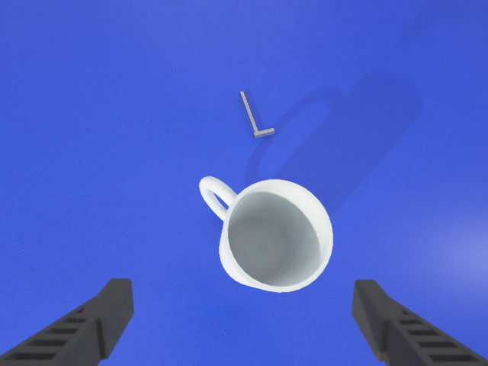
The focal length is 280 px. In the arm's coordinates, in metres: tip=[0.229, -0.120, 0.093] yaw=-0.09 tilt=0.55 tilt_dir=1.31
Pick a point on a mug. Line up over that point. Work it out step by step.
Mug: at (271, 233)
Going straight down, the gripper lands at: (224, 284)
Gap right in the picture ~ 0.047 m
Gap up in the picture ~ 0.049 m
Picture right, in the arm's axes = (cos(yaw), sin(yaw)) = (cos(-0.09), sin(-0.09)) = (0.996, -0.090)
Picture up, in the arm's axes = (-sin(yaw), cos(yaw)) = (0.090, 0.996)
Move = gap right * picture right + gap up * picture up = 0.047 * (0.996, -0.090) + 0.049 * (0.090, 0.996) = (0.051, 0.045) m
New position = tip + move = (0.229, -0.120) + (0.051, 0.045) = (0.280, -0.075) m
Length of the move = sqrt(0.051**2 + 0.045**2) = 0.068 m
Lined up before moving (within 0.02 m)? 0.068 >= 0.02, so no
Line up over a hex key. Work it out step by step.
Hex key: at (252, 119)
Going straight down, the gripper lands at: (224, 284)
Gap right in the picture ~ 0.027 m
Gap up in the picture ~ 0.182 m
Picture right, in the arm's axes = (cos(yaw), sin(yaw)) = (cos(-0.09), sin(-0.09)) = (0.996, -0.090)
Picture up, in the arm's axes = (-sin(yaw), cos(yaw)) = (0.090, 0.996)
Move = gap right * picture right + gap up * picture up = 0.027 * (0.996, -0.090) + 0.182 * (0.090, 0.996) = (0.043, 0.179) m
New position = tip + move = (0.229, -0.120) + (0.043, 0.179) = (0.272, 0.059) m
Length of the move = sqrt(0.043**2 + 0.179**2) = 0.184 m
Lined up before moving (within 0.02 m)? 0.184 >= 0.02, so no
